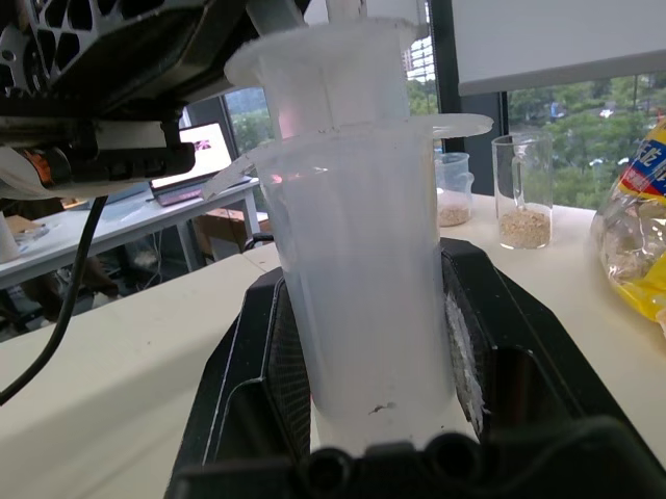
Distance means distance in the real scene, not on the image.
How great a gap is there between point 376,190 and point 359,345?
2.9cm

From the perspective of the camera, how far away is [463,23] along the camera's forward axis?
83.4 cm

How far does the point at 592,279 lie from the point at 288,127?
41.6 cm

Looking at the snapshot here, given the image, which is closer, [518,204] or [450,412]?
[450,412]

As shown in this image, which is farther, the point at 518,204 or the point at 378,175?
the point at 518,204

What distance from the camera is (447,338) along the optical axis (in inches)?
3.29

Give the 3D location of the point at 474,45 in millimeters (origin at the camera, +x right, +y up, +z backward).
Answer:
(284, 403, -815)

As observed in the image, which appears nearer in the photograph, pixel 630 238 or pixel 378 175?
pixel 378 175

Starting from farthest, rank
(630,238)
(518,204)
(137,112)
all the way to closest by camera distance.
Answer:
(518,204) > (630,238) > (137,112)

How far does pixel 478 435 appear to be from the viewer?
0.070 meters

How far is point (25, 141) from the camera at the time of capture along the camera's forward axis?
10.3 centimetres

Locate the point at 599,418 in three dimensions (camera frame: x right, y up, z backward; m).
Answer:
(0.038, -0.024, -0.058)

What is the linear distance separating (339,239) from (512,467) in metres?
0.042

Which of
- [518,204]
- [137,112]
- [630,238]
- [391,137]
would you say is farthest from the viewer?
[518,204]

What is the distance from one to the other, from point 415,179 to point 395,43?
0.078 ft

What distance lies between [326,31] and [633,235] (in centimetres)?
35.2

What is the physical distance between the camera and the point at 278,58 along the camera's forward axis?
0.070 m

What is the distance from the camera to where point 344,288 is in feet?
0.246

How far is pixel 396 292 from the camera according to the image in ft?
0.248

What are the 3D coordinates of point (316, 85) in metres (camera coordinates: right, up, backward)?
(-0.002, 0.028, -0.070)

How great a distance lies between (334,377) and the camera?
8.2 centimetres

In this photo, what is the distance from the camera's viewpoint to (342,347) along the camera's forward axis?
3.10 inches

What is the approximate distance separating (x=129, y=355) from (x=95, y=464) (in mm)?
140
